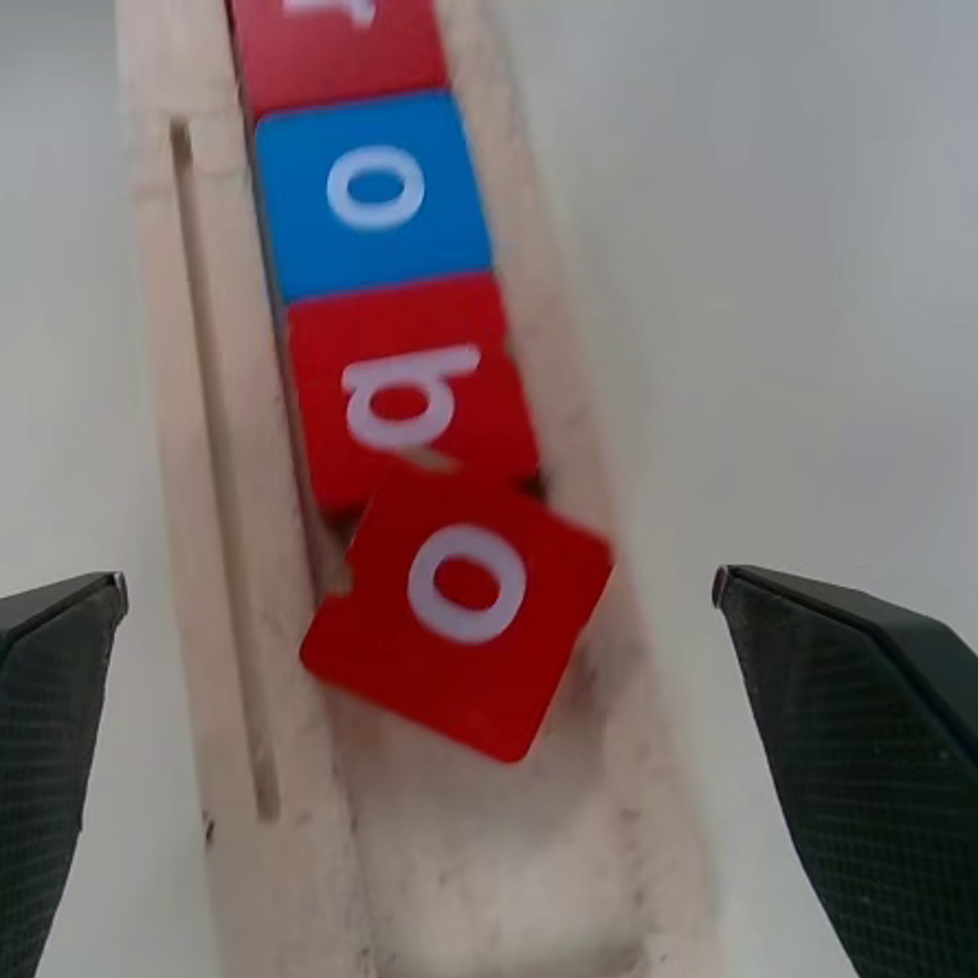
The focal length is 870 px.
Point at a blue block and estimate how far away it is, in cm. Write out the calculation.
Pixel: (368, 185)
Edges: (266, 211), (472, 177)
Size in the image = √((472 - 266)² + (211 - 177)²) = 209 px
Real size ≈ 2.8 cm
Distance from the camera = focal length · real size / size in the image = 870 · 2.8 / 209 = 11.7 cm
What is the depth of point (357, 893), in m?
0.10
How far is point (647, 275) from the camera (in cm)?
13.1
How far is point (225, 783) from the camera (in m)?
0.10
